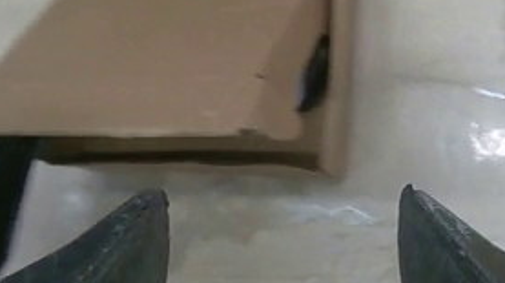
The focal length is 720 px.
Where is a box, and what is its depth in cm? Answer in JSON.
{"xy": [168, 66], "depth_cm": 23.9}
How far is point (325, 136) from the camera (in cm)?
26.4
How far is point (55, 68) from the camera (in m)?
0.259
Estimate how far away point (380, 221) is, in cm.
28.0
